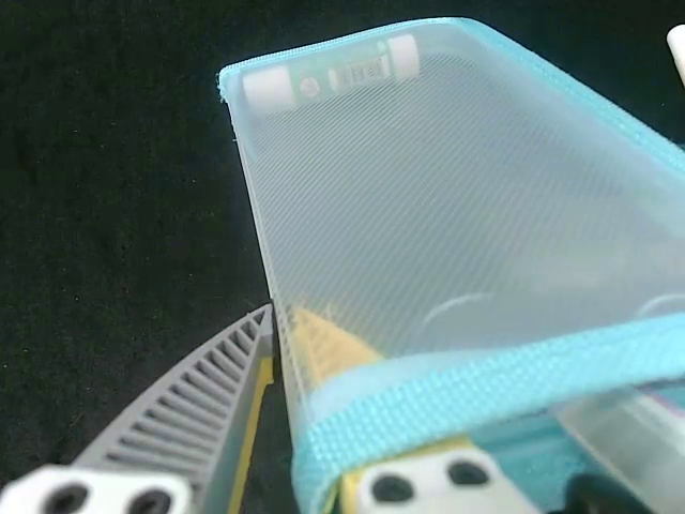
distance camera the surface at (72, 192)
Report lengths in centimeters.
Its depth is about 24.1cm.
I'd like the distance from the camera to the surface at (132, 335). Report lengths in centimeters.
Its depth is about 24.1cm.
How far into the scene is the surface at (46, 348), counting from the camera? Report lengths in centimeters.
The depth is 24.6cm.
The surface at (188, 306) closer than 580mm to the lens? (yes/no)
yes
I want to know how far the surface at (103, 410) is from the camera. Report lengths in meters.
Around 0.245m.
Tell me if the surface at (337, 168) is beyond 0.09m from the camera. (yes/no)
yes
